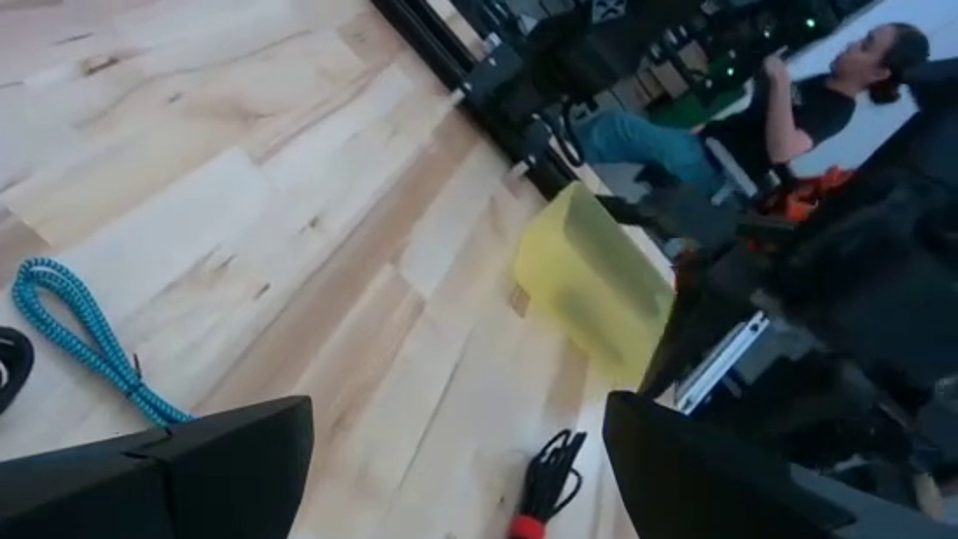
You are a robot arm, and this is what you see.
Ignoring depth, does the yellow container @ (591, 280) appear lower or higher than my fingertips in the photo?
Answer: higher
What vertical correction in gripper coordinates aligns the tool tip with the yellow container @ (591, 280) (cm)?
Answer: 8.6 down
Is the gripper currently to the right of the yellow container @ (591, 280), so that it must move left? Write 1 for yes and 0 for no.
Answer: 0
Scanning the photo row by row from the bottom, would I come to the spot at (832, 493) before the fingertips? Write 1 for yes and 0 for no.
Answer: 1
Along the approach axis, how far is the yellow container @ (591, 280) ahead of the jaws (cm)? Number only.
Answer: 39.9
